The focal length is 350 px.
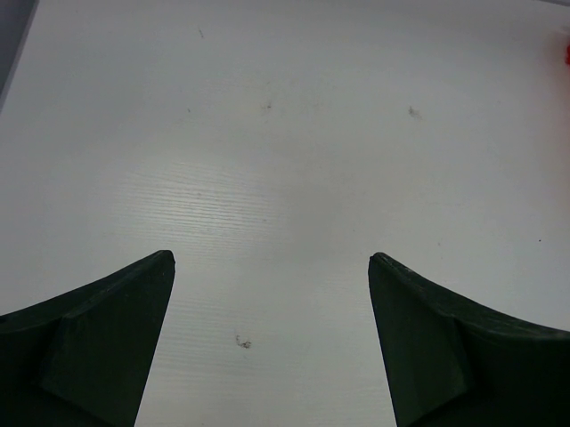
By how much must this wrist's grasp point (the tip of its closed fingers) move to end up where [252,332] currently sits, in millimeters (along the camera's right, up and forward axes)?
(-23, -96, 197)

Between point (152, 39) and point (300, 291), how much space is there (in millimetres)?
349

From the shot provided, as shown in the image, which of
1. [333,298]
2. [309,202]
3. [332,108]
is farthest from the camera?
[332,108]

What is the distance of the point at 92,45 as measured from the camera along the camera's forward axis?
407 mm

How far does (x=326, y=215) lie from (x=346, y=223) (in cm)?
2.4

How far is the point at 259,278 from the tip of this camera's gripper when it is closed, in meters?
0.218

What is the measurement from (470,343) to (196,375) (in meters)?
0.312

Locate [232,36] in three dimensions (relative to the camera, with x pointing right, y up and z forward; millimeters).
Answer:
(-62, 233, 440)

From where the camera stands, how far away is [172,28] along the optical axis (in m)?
0.430

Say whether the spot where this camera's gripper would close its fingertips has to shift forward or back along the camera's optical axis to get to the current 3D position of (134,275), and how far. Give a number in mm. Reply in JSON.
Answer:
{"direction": "back", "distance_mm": 38}

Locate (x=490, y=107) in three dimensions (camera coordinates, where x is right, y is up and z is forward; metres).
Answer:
(0.287, 0.154, 0.473)

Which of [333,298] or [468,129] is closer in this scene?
[333,298]

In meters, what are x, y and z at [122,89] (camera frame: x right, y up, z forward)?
(-0.183, 0.149, 0.397)

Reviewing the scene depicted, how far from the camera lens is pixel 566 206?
0.447 m

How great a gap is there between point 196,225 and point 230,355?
0.444 feet

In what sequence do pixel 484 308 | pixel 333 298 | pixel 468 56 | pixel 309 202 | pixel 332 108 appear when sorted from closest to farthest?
pixel 484 308 → pixel 333 298 → pixel 309 202 → pixel 332 108 → pixel 468 56

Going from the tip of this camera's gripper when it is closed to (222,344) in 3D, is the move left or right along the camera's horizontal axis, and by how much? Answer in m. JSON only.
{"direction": "left", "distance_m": 0.052}

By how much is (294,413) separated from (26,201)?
13.39 inches

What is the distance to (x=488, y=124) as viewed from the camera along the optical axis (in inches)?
18.27

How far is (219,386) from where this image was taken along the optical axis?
1.079ft

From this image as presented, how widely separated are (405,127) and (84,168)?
381 mm

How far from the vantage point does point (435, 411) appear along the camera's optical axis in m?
0.083

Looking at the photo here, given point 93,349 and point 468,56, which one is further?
point 468,56

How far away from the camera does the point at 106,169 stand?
1.212 ft

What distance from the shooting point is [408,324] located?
0.101 metres

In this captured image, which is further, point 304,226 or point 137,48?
point 137,48

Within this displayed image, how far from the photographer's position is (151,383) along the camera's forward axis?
0.321m
